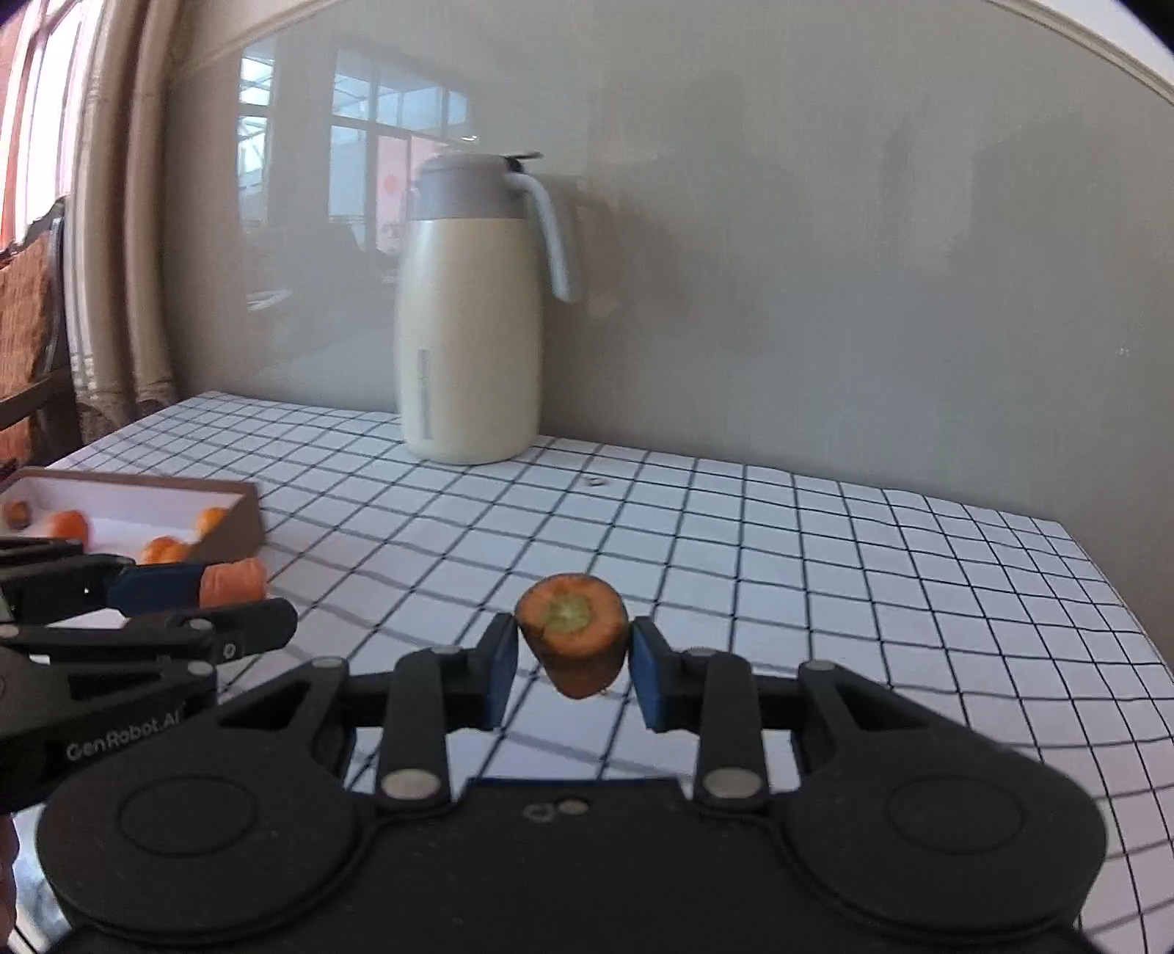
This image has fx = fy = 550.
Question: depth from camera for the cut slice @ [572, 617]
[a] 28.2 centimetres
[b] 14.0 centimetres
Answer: [b] 14.0 centimetres

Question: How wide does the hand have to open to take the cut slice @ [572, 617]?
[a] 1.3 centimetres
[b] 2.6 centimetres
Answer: [b] 2.6 centimetres

